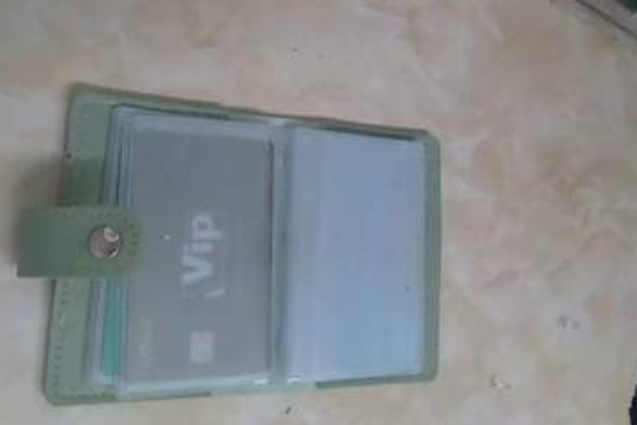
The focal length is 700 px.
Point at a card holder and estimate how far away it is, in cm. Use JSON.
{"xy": [276, 262], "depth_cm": 26.5}
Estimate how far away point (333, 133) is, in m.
0.286
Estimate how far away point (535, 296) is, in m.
0.330
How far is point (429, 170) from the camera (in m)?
0.304
